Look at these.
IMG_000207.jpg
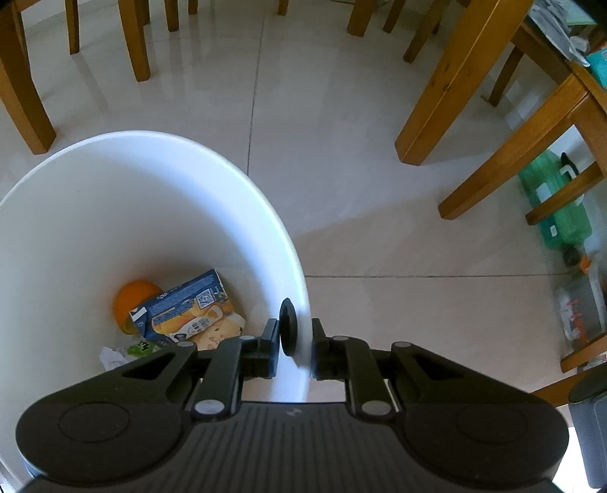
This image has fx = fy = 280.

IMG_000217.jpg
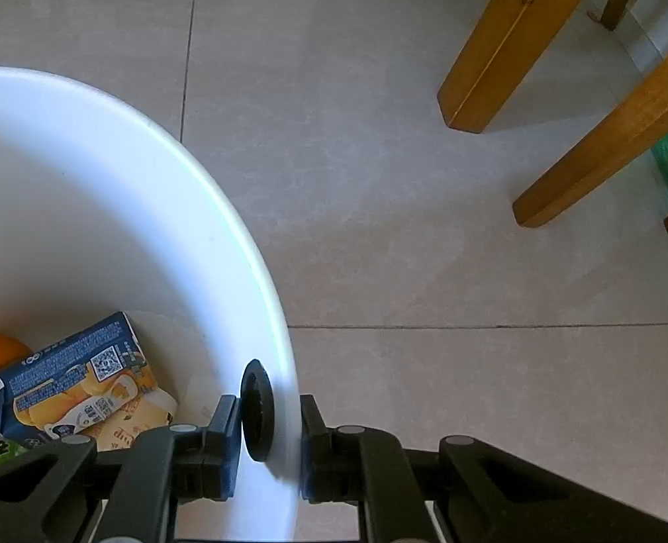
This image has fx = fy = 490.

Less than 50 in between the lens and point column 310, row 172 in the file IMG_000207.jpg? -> yes
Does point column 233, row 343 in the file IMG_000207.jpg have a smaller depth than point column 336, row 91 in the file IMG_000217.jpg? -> yes
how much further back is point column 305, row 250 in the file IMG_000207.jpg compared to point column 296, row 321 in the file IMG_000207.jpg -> 13.4 in
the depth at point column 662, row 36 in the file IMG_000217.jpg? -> 36.8 in
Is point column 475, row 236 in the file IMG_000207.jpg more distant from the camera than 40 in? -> no
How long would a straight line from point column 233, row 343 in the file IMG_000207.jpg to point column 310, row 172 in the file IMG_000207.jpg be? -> 18.5 in
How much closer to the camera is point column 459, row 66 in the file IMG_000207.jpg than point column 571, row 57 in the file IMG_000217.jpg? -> 18.3 in
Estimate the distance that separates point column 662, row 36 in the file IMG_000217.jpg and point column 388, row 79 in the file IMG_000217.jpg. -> 35.6 in
